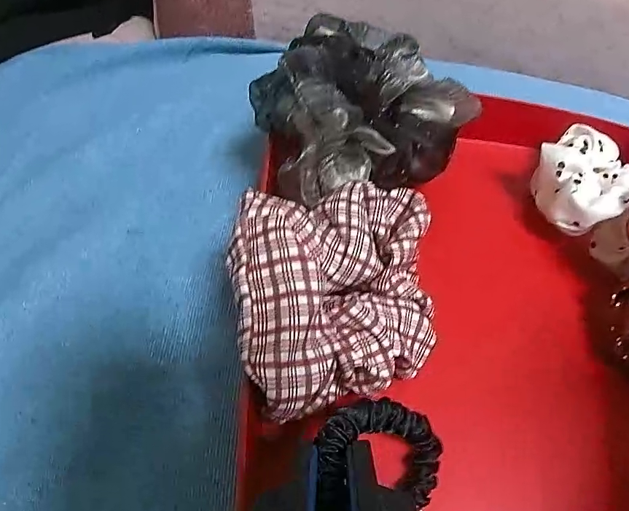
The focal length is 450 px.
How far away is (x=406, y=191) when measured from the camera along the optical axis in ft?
0.55

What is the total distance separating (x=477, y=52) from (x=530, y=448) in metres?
0.35

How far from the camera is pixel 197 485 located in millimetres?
137

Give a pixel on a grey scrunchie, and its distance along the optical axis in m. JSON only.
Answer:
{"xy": [358, 108], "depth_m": 0.173}

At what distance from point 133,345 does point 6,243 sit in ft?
0.37

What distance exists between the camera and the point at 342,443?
11.9 cm

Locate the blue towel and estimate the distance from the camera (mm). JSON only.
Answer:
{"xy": [9, 326], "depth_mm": 174}

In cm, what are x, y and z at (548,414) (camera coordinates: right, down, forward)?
(9.3, 6.0, 15.3)

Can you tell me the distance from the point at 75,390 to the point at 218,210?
109 mm

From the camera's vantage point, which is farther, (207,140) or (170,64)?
(170,64)

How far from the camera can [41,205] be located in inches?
8.86

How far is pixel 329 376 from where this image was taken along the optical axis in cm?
13.8

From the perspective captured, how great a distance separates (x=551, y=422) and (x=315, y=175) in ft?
0.44

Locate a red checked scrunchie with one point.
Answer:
(329,297)

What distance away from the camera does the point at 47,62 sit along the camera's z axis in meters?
0.33

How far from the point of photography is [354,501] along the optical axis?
8.5 centimetres

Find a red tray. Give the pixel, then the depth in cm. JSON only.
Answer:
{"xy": [519, 319], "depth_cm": 18.0}

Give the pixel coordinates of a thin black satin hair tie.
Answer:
(409,436)

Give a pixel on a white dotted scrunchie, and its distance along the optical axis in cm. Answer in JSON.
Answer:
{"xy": [584, 181], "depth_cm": 18.7}

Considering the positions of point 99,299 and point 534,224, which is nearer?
point 99,299

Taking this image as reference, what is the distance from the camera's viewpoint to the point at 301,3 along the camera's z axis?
34.5 centimetres

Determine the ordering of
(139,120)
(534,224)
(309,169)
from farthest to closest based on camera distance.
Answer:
(139,120), (534,224), (309,169)

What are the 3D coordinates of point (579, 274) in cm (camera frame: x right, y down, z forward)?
(13.2, 0.4, 19.7)
